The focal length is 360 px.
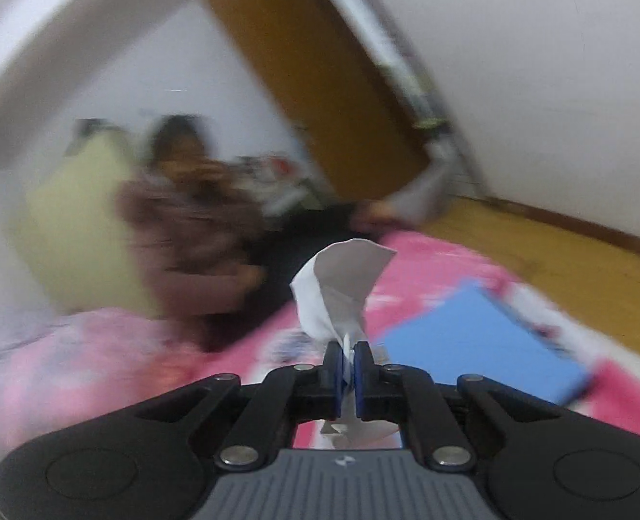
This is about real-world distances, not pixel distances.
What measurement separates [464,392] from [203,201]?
1.001 metres

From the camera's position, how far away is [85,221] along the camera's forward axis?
6.387 ft

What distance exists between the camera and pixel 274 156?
7.100 ft

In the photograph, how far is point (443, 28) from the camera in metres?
1.173

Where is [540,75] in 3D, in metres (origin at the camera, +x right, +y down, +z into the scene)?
(0.694, -0.600, 0.888)

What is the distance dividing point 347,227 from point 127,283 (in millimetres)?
1731

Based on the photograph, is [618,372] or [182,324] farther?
[182,324]

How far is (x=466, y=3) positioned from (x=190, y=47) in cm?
191.8

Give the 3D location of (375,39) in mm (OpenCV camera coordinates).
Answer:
(384, -1655, 2318)

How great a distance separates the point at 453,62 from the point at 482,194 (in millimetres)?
775

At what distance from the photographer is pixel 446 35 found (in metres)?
1.197

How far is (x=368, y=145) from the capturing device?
227.3cm

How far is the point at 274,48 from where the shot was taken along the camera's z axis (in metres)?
1.964

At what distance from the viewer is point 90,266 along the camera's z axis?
6.569ft

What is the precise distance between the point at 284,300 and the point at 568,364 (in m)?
0.746

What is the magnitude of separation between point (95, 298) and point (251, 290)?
1.710 meters

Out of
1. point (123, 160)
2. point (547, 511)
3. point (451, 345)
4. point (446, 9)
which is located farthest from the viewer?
point (123, 160)

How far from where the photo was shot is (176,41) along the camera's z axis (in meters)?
2.073

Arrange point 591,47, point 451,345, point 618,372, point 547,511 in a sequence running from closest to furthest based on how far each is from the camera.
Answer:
point 547,511
point 618,372
point 451,345
point 591,47

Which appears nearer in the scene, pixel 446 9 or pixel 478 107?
pixel 446 9

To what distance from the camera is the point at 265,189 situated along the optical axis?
2.215 m

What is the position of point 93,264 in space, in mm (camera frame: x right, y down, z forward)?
(-1465, 22, 2006)

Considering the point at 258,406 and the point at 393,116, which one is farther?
the point at 393,116
